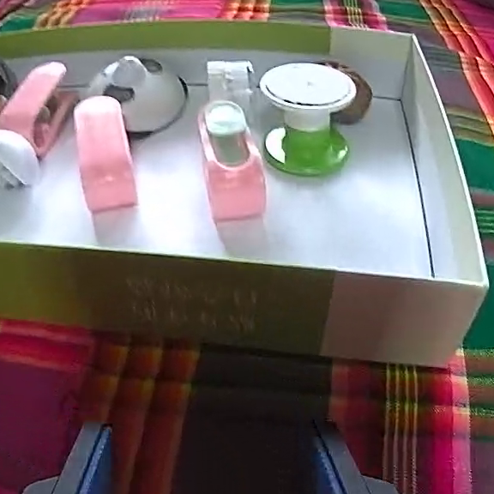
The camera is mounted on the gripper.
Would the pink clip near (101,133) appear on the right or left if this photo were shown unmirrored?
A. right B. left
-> B.
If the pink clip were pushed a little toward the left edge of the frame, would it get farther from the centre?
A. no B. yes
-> B.
